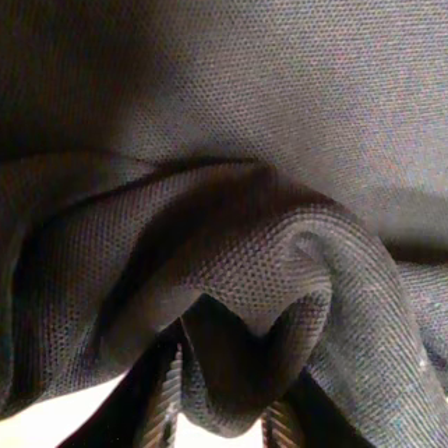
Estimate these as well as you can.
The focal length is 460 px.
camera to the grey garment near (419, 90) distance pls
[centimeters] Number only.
9.8
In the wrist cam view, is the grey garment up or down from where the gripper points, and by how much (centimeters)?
up by 5.0
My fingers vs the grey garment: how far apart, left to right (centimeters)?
right by 4.3
